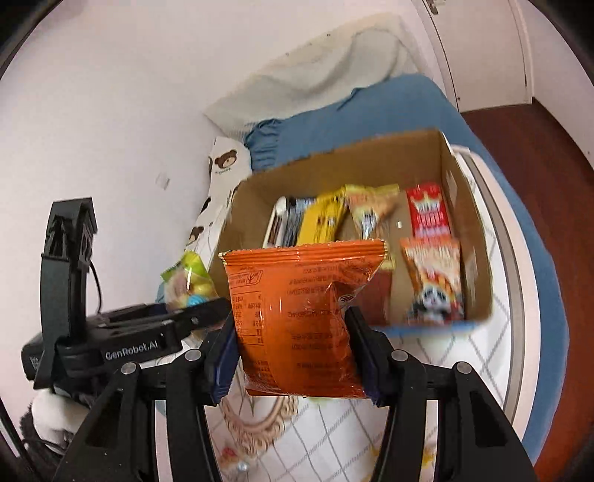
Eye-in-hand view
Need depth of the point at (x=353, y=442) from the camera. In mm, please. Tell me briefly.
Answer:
The depth of the point at (x=353, y=442) is 209 millimetres.
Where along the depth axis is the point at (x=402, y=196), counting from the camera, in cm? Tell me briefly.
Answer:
From the viewpoint of this photo, the point at (x=402, y=196) is 31.7 centimetres away.
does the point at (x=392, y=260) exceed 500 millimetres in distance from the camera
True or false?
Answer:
false
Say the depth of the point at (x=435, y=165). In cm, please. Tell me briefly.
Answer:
From the lens, the point at (x=435, y=165) is about 27.2 centimetres away.
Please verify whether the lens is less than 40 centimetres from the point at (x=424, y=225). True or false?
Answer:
true
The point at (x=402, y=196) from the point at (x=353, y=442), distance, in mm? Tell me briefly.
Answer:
Measured in 3D, the distance from the point at (x=402, y=196) to the point at (x=353, y=442) is 355 millimetres.
